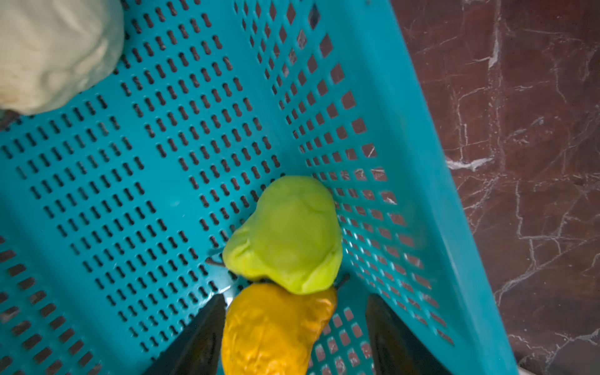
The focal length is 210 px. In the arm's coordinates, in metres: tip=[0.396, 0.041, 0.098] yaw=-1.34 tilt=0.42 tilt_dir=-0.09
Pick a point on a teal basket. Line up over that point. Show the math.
Teal basket: at (251, 91)
Going straight down, the gripper lands at: (290, 279)
Error right in the picture ≈ -0.024 m
Error up in the picture ≈ 0.111 m
Picture right, in the arm's axes = (cos(yaw), sin(yaw)) = (cos(-1.34), sin(-1.34)) = (0.229, -0.973)
Picture up, in the arm's axes = (-sin(yaw), cos(yaw)) = (0.973, 0.229)
Move = error right × picture right + error up × picture up = -0.024 × (0.229, -0.973) + 0.111 × (0.973, 0.229) = (0.103, 0.049) m
Target = tip + move = (0.396, 0.041) + (0.103, 0.049) = (0.499, 0.090) m
Length of the move = √(0.103² + 0.049²) = 0.114 m
Lined up before moving (within 0.02 m)? 0.114 ≥ 0.02, so no
